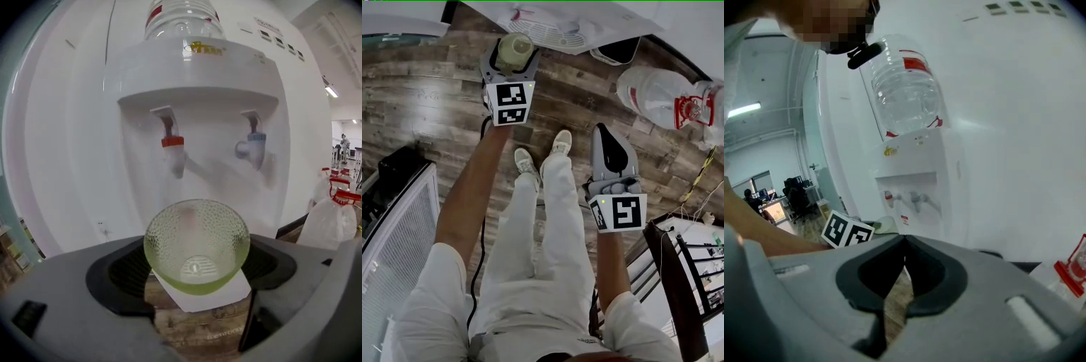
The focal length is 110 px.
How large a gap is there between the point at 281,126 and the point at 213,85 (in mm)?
144

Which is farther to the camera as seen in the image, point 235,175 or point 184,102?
point 235,175

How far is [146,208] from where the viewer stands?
186mm

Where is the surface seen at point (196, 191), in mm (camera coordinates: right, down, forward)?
(27, 19, 180)

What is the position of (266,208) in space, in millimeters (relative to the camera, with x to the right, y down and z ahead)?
(187, 62, 189)

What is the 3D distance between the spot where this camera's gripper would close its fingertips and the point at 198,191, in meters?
0.081

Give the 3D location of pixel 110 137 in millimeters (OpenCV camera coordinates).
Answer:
(-107, -64, 142)

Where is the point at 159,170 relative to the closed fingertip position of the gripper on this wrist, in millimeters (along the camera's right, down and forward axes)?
(-57, -70, 56)

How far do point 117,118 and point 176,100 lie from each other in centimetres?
8.8

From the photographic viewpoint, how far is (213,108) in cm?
13.4

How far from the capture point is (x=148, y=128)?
0.462 feet

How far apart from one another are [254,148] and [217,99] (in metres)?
0.088

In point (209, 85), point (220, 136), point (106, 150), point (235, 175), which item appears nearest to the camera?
point (209, 85)

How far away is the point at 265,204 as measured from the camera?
18.6 cm

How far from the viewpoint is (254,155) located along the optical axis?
4.87 inches

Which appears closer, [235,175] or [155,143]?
[155,143]

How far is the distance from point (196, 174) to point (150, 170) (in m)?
0.072

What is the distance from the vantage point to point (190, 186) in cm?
17.7

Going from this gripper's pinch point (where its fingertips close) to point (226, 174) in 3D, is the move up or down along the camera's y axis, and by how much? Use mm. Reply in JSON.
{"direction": "up", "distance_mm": 65}

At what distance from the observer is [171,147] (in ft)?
0.400

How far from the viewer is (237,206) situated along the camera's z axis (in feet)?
0.622

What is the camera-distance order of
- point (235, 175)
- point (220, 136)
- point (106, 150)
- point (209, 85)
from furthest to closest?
point (106, 150) → point (235, 175) → point (220, 136) → point (209, 85)

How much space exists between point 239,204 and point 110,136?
255 mm

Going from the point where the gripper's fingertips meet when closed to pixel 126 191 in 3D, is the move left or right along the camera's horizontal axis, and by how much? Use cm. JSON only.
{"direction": "left", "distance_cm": 11.5}

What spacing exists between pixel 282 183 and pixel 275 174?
0.034 m

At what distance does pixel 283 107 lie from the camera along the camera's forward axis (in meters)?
0.115

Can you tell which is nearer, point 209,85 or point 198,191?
point 209,85
